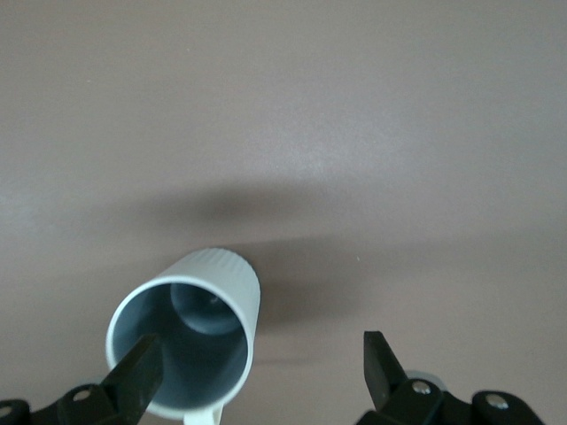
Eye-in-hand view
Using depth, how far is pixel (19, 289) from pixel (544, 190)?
Approximately 17.8 inches.
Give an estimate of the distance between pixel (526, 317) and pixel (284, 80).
Approximately 11.3 inches.
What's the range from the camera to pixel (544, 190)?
Approximately 11.1 inches.
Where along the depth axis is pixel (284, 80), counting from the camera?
Approximately 10.8 inches.
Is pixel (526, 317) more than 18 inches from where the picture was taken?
No.
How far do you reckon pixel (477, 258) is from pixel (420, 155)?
Approximately 3.9 inches.
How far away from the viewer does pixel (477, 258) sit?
Approximately 11.3 inches.
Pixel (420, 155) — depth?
Approximately 11.0 inches.
